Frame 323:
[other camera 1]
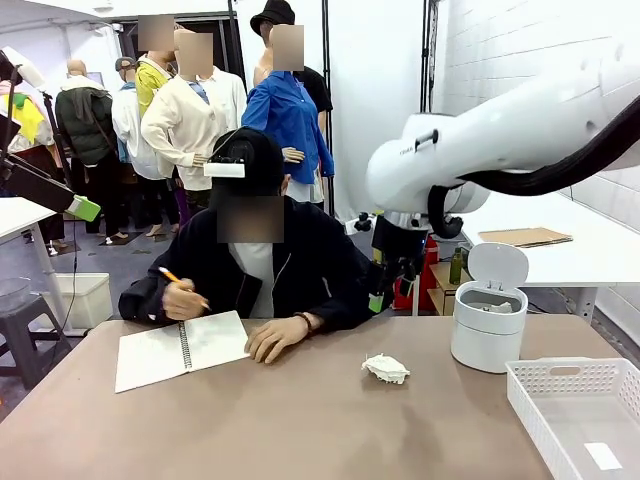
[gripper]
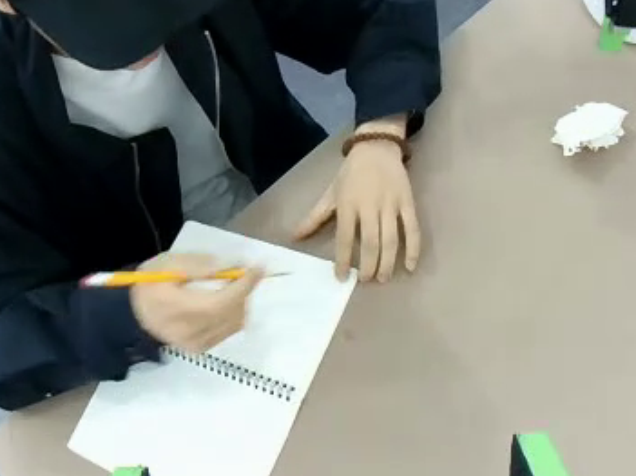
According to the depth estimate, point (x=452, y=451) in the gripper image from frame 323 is twenty-one inches from the camera.
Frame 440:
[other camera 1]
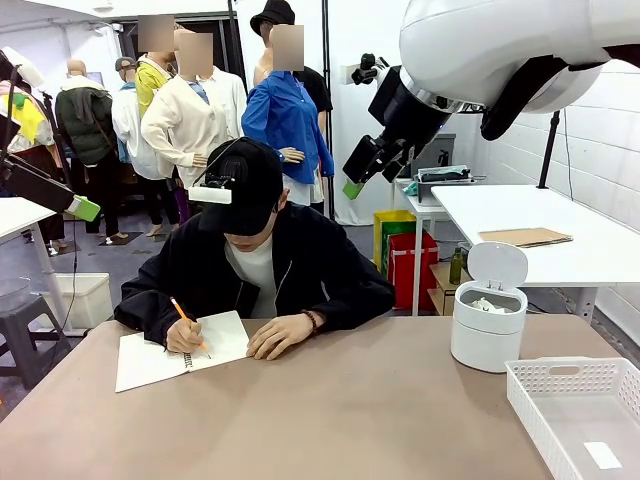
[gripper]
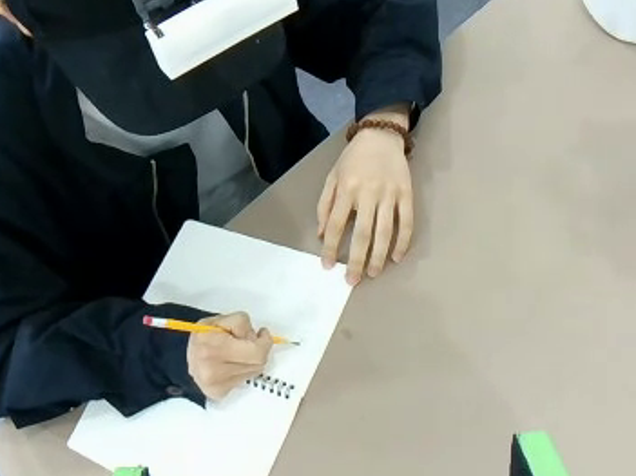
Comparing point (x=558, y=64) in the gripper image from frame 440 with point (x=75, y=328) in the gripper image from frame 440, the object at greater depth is point (x=558, y=64) in the gripper image from frame 440.
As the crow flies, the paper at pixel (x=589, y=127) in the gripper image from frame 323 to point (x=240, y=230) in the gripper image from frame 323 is fifteen inches.
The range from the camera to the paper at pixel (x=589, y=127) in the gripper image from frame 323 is twenty-five inches.
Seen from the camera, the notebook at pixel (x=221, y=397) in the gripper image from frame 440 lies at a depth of twenty-two inches.
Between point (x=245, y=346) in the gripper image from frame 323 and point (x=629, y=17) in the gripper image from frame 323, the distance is eighteen inches.
